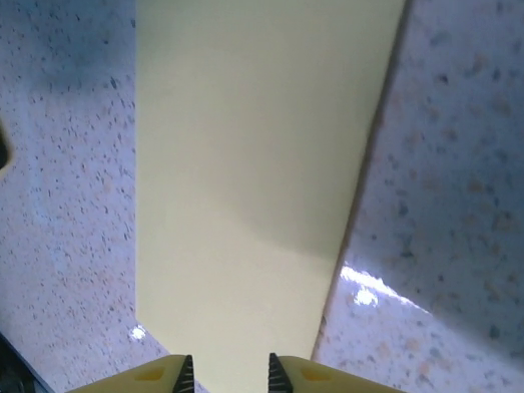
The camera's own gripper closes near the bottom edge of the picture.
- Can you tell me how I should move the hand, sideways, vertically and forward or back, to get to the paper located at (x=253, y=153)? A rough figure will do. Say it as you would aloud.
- Right: zero inches, up: two inches and forward: two inches.
